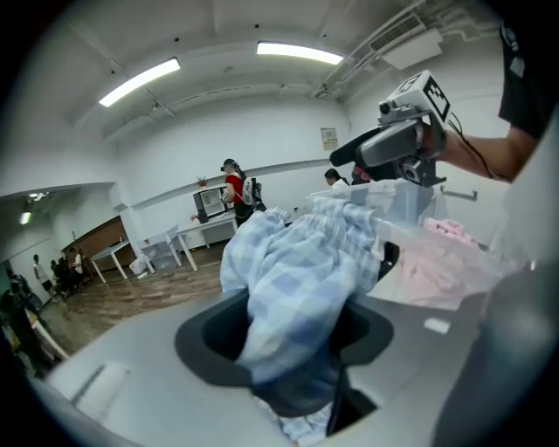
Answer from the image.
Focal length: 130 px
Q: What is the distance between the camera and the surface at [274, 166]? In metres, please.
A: 2.699 m
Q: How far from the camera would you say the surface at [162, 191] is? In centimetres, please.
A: 215.9 cm
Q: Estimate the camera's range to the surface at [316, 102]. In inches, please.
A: 93.9 in
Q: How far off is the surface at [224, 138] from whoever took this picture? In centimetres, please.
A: 221.6 cm
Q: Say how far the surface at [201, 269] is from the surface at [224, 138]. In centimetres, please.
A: 251.8 cm
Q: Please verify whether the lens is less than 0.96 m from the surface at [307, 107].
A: no
